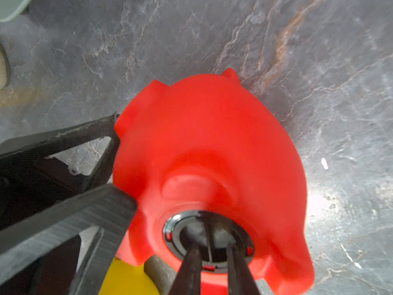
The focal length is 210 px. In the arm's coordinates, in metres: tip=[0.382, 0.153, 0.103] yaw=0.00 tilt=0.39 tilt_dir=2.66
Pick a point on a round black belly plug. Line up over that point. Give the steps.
Round black belly plug: pixel (220, 233)
Where the gripper would land: (214, 254)
Gap right in the image ~ 0.004 m
Gap up in the image ~ 0.011 m
Image right, in the arm's axes = (cos(yaw), sin(yaw)) = (cos(0.00), sin(0.00)) = (1.000, 0.000)
Image up, in the arm's axes = (-sin(yaw), cos(yaw)) = (0.000, 1.000)
Move = gap right * image right + gap up * image up = 0.004 * (1.000, 0.000) + 0.011 * (0.000, 1.000) = (0.004, 0.011) m
Goal = tip + move = (0.382, 0.153) + (0.004, 0.011) = (0.386, 0.164) m
Length of the move = sqrt(0.004**2 + 0.011**2) = 0.012 m
Lined up before moving (within 0.02 m)? 0.012 < 0.02, so yes
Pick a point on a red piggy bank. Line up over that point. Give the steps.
Red piggy bank: pixel (211, 151)
Where the gripper would land: (214, 254)
Gap right in the image ~ -0.002 m
Gap up in the image ~ 0.046 m
Image right, in the arm's axes = (cos(yaw), sin(yaw)) = (cos(0.00), sin(0.00)) = (1.000, 0.000)
Image up, in the arm's axes = (-sin(yaw), cos(yaw)) = (0.000, 1.000)
Move = gap right * image right + gap up * image up = -0.002 * (1.000, 0.000) + 0.046 * (0.000, 1.000) = (-0.002, 0.046) m
Goal = tip + move = (0.382, 0.153) + (-0.002, 0.046) = (0.380, 0.199) m
Length of the move = sqrt((-0.002)**2 + 0.046**2) = 0.046 m
Lined up before moving (within 0.02 m)? 0.046 >= 0.02, so no
